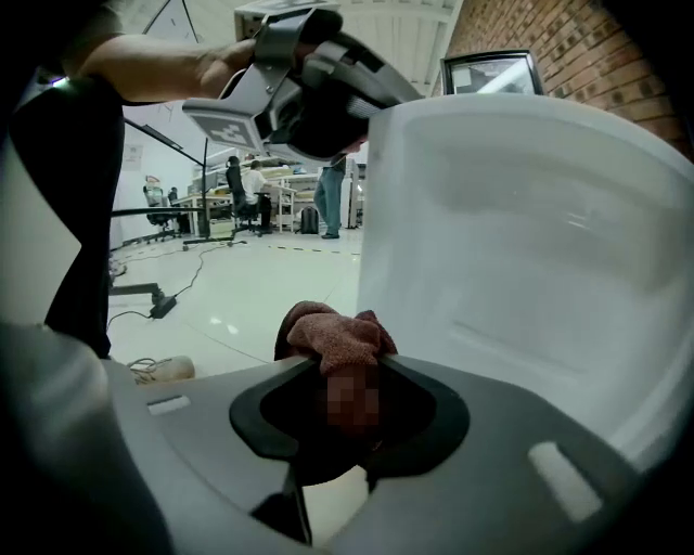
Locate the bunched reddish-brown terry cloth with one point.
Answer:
(331, 339)
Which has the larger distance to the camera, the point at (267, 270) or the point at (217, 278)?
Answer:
The point at (267, 270).
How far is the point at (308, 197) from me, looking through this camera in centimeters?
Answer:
Approximately 273.7 cm.
